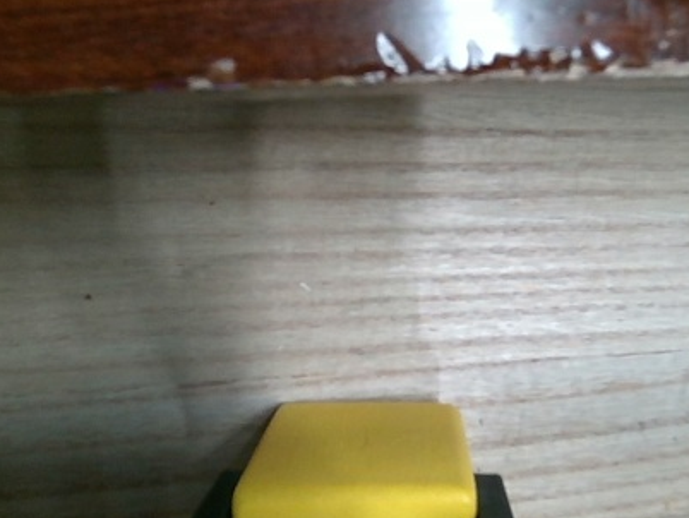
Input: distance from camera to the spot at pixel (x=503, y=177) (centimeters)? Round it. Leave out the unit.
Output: 18
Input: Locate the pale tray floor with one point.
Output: (x=628, y=285)
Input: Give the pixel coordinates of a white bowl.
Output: White bowl not found.
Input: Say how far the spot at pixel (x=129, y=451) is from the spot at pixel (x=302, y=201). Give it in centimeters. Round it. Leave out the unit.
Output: 8
